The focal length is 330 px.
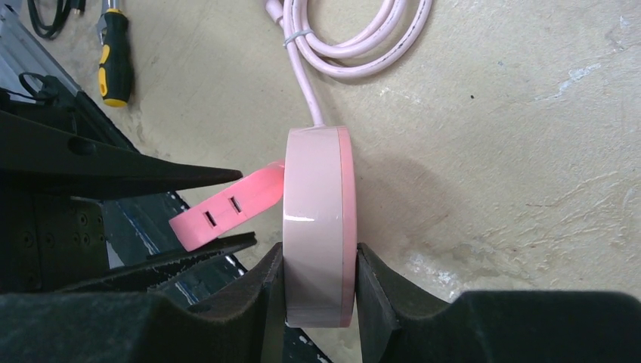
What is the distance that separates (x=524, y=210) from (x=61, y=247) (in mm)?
227

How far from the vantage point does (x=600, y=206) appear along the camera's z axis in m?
0.161

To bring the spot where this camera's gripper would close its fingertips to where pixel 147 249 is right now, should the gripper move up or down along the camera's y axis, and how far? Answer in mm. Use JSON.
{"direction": "down", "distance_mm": 39}

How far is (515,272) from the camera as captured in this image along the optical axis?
0.591 feet

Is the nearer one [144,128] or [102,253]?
[102,253]

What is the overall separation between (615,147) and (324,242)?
15.1cm

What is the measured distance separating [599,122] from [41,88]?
23.15 inches

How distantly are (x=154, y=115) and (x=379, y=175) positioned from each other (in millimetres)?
250

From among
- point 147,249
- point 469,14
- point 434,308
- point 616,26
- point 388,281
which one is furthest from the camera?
point 147,249

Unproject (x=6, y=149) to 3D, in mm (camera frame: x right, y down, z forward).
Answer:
(-101, -12, 103)

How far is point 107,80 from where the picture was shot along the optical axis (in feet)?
1.071

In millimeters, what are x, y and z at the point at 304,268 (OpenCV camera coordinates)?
(-8, 31, 123)

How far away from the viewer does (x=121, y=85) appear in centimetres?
33.2

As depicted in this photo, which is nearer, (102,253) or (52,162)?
(52,162)

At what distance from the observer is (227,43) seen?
0.281 metres

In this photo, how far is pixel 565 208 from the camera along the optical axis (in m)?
0.168

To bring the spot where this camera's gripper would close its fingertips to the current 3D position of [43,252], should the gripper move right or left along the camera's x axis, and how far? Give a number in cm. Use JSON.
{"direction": "left", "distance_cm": 11.2}

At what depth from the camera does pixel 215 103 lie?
0.290 metres

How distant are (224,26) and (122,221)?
23.7 cm

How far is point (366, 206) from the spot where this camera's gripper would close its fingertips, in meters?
0.081

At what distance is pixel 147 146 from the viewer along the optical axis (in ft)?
1.123

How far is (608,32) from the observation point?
6.20 inches

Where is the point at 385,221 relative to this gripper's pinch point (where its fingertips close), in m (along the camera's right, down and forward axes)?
(0.040, -0.003, 0.068)

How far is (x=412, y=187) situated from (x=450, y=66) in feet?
0.247

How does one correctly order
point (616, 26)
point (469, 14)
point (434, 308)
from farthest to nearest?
1. point (469, 14)
2. point (616, 26)
3. point (434, 308)

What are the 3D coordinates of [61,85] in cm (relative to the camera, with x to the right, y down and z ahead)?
(-34.2, -12.9, 41.8)

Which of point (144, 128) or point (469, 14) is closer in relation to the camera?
point (469, 14)
